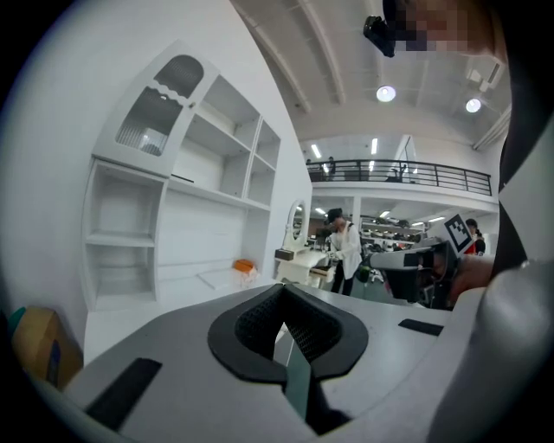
Q1. Report the depth value at the spot at pixel column 267, row 201.
A1. Estimated at 98.9 cm.

Q2. Let me know the depth of the spot at pixel column 299, row 131.
A2. Maybe 465.6 cm.

Q3. Estimate the distance between the camera and the spot at pixel column 179, row 234.
A3. Maybe 64.6 cm.

Q4. How do the spot at pixel column 260, row 193 and the spot at pixel column 347, row 152 compare, which is closer to the camera?
A4. Should be the spot at pixel column 260, row 193.

Q5. Which one is more in the foreground, the spot at pixel column 242, row 240 or the spot at pixel column 374, row 241?
A5. Should be the spot at pixel column 242, row 240.

Q6. How distant is the spot at pixel column 179, row 234 from the spot at pixel column 299, row 131?
A6. That's roughly 563.0 cm.

Q7. Using depth, how far is the spot at pixel column 374, row 241 from the spot at pixel column 267, row 201?
A7. Around 388.8 cm, point to point.

